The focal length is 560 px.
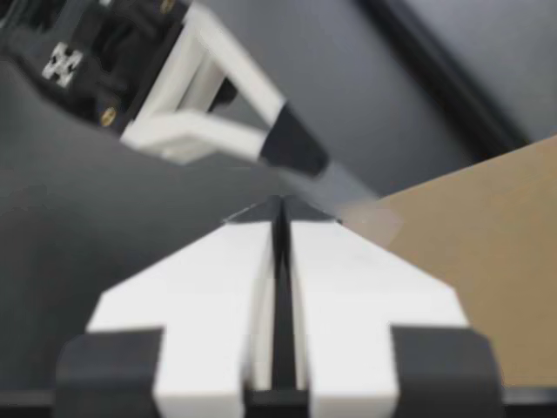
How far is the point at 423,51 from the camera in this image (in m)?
0.50

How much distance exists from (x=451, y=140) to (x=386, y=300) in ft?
1.38

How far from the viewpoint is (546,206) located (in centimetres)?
26.5

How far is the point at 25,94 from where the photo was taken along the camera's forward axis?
0.47 meters

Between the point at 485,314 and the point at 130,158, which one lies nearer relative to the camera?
the point at 485,314

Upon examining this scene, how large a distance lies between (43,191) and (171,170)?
0.10m

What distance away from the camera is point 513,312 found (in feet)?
0.79

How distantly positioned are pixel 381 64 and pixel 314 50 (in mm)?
63

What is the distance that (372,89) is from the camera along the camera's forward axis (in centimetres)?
48.9

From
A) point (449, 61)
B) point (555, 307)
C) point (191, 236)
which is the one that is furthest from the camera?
point (449, 61)

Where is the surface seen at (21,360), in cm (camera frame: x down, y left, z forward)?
(9.0, 15.9, 34.7)

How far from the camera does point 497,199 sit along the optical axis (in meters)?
0.27

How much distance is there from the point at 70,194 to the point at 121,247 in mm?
65

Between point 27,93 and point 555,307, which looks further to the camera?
point 27,93

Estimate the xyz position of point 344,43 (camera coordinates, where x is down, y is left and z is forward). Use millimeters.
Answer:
(-163, -64, 520)

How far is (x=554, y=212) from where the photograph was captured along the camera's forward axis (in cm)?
26.4

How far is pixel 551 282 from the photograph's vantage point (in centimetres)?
24.6

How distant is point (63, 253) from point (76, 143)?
0.10 m

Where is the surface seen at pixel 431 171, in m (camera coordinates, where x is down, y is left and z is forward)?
(-0.037, -0.124, 0.441)

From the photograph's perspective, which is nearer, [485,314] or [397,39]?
[485,314]

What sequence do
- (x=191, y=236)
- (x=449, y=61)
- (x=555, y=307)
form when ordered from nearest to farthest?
1. (x=555, y=307)
2. (x=191, y=236)
3. (x=449, y=61)

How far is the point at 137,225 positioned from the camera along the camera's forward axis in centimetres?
40.6

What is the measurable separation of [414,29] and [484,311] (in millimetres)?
345
